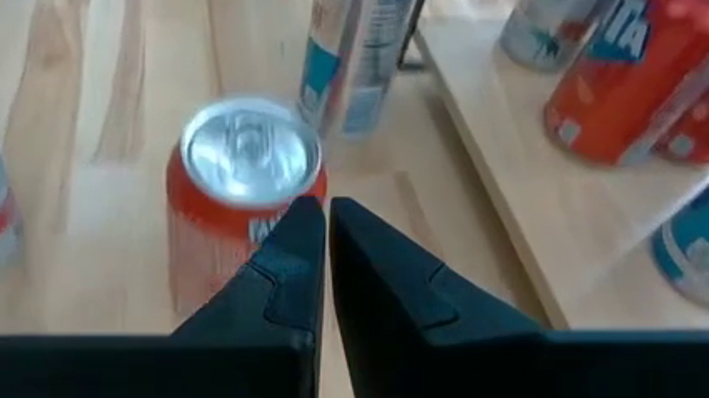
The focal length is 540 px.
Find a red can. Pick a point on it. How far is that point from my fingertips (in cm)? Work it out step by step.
Where the fingertips would meet: pixel (337, 222), depth ≈ 10.9 cm
Red can: pixel (683, 25), depth ≈ 26.2 cm
Forward = object depth − fingertip depth = 26.2 − 10.9 = 15.3 cm
Right of the fingertips ≈ 18.4 cm
Down from the fingertips ≈ -7.0 cm
Distance = √(forward² + right² + down²) = √(15.3² + 18.4² + (-7.0)²) = 24.9 cm
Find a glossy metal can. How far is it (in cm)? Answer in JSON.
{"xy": [246, 155], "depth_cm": 20.7}
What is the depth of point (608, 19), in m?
0.30
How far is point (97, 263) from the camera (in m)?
0.30
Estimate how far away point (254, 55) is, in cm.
43.3
